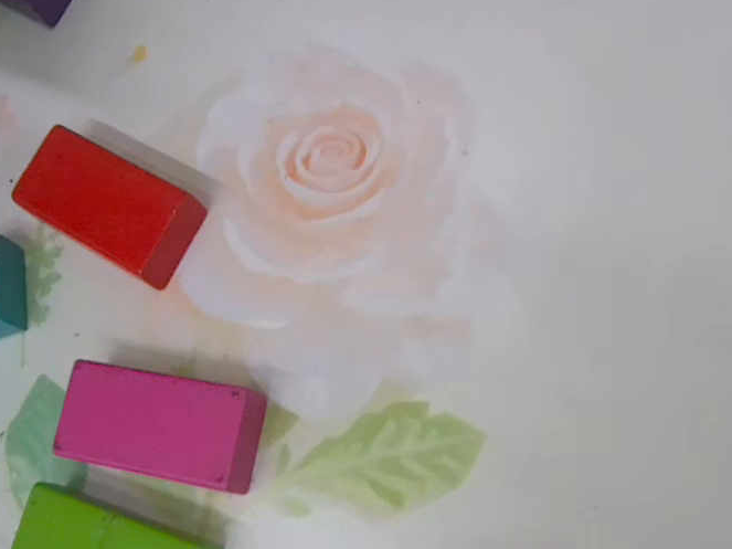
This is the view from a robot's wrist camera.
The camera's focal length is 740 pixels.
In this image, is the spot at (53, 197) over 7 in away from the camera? Yes.
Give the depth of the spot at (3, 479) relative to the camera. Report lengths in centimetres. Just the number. 24.2
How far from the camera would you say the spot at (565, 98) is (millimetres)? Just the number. 231
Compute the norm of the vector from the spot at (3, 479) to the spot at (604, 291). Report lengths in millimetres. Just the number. 199
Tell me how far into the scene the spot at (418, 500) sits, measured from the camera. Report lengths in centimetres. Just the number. 20.4
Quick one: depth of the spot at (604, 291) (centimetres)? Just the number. 20.9
